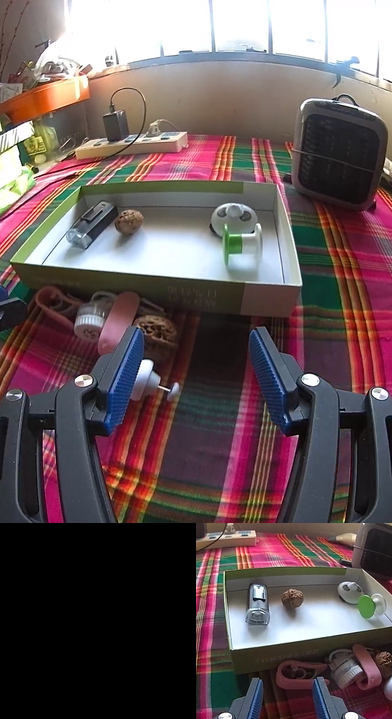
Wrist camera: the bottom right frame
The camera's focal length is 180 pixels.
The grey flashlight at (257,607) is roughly 0.9 inches across.
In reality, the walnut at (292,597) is 1.1 inches wide.
